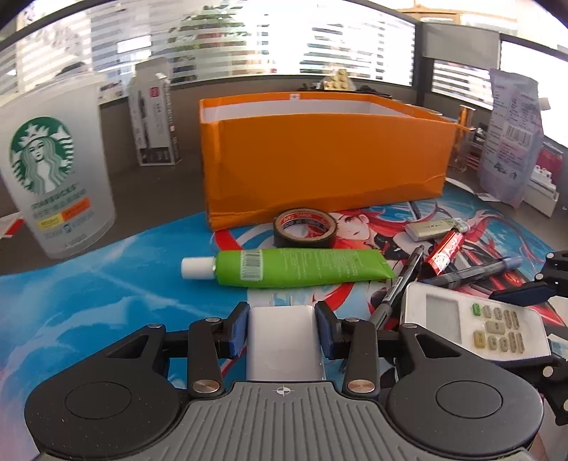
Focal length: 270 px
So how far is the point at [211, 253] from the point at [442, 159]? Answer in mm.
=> approximately 280 millimeters
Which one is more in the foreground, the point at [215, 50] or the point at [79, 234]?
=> the point at [79, 234]
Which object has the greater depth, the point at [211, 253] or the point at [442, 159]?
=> the point at [442, 159]
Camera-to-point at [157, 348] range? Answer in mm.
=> approximately 75 millimeters
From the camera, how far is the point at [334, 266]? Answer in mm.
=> approximately 190 millimeters
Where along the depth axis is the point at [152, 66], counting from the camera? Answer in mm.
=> approximately 310 millimeters
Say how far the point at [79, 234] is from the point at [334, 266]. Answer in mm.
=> approximately 253 millimeters
